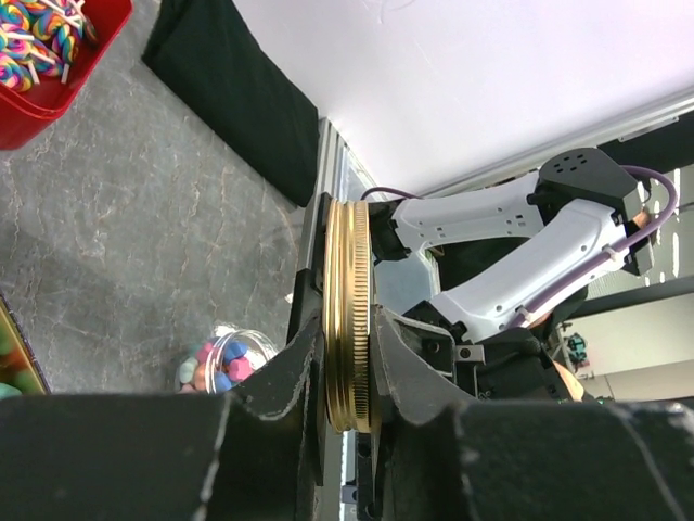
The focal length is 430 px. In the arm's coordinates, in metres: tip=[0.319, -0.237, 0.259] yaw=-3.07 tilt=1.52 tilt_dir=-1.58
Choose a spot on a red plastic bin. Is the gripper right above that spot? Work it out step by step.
Red plastic bin: pixel (27, 113)
Where the gripper would land: (18, 419)
Error right in the image ≈ -0.086 m (measured parallel to the ground, though from here the point appears right of the landing spot)
Error up in the image ≈ 0.168 m
Image right, in the arm's axes = (cos(yaw), sin(yaw)) = (cos(-3.07), sin(-3.07)) = (-0.997, -0.072)
Image up, in the arm's axes = (-sin(yaw), cos(yaw)) = (0.072, -0.997)
Move = error right × image right + error up × image up = -0.086 × (-0.997, -0.072) + 0.168 × (0.072, -0.997) = (0.098, -0.161) m
New position = tip + move = (0.319, -0.237) + (0.098, -0.161) = (0.417, -0.398) m
Length of the move = √(0.098² + (-0.161)²) = 0.188 m
Lined up (within 0.02 m)? 0.188 ≥ 0.02, so no
